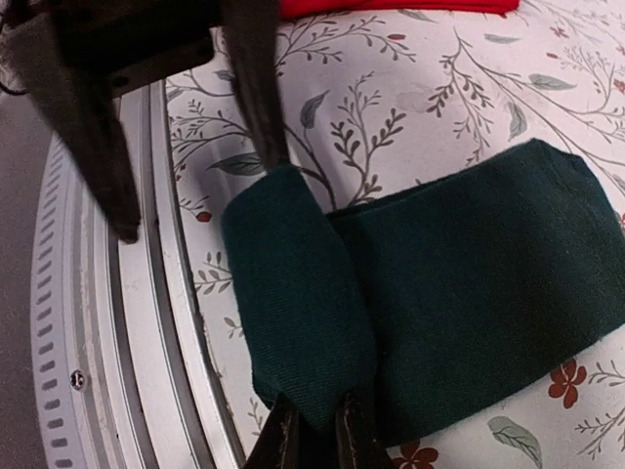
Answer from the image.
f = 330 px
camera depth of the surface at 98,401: 12.3 cm
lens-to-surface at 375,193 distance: 13.7 cm
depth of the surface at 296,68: 18.3 cm
